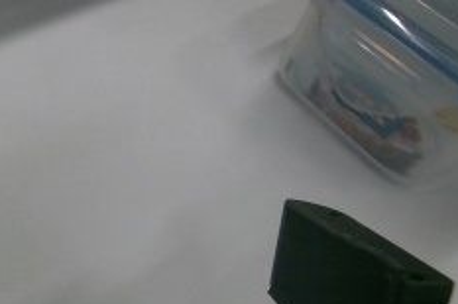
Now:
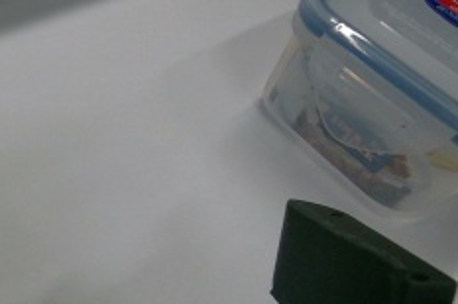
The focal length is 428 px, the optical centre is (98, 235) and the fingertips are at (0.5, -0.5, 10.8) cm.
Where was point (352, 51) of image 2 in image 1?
[363, 13]
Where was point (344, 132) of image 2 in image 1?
[356, 97]
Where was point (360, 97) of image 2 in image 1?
[371, 59]
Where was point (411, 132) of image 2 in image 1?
[420, 92]
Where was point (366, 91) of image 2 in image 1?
[377, 52]
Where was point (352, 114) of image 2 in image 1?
[364, 78]
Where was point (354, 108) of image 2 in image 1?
[366, 71]
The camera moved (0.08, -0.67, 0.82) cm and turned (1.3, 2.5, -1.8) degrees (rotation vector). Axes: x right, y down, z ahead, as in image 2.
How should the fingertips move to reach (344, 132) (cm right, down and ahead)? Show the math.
In image 1: (356, 97)
Lens distortion: small
Without the rotation = (356, 97) rotated by (-1.3, -2.5, 1.8) degrees = (333, 119)
Disparity in y = 119 − 132 = -13 px
Pixels from centre = 119 − 235 = -116 px
Depth = (focal length × move down − pixels from centre × move ahead) ÷ disparity = (428 × (-0.67) − (-116) × 0.82) ÷ (-13) = (-286.76 − (-95.12)) ÷ (-13) = -191.64 ÷ (-13) = 14.7 cm
Right of the camera = (x − centre x) × depth ÷ focal length = (344 − 98) × 14.7 ÷ 428 = 8.4 cm
Down from the camera = (y − centre y) × depth ÷ focal length = (132 − 235) × 14.7 ÷ 428 = -3.5 cm
From the fingertips = (right, down, depth) − fingertips = (8.4, -3.5, 14.7) − (0.5, -0.5, 10.8) = (7.9, -3.0, 3.9) cm
Between the fingers? no
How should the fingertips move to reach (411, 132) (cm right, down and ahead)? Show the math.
In image 1: (420, 92)
Lens distortion: small
Without the rotation = (420, 92) rotated by (-1.3, -2.5, 1.8) degrees = (394, 116)
Disparity in x = 394 − 411 = -17 px
Pixels from centre = 394 − 98 = 296 px
Depth = (focal length × move right − pixels from centre × move ahead) ÷ disparity = (428 × 0.08 − 296 × 0.82) ÷ (-17) = (34.24 − 242.72) ÷ (-17) = -208.48 ÷ (-17) = 12.3 cm
Right of the camera = (x − centre x) × depth ÷ focal length = (411 − 98) × 12.3 ÷ 428 = 9.0 cm
Down from the camera = (y − centre y) × depth ÷ focal length = (132 − 235) × 12.3 ÷ 428 = -3.0 cm
From the fingertips = (right, down, depth) − fingertips = (9.0, -3.0, 12.3) − (0.5, -0.5, 10.8) = (8.5, -2.5, 1.5) cm
Between the fingers? no
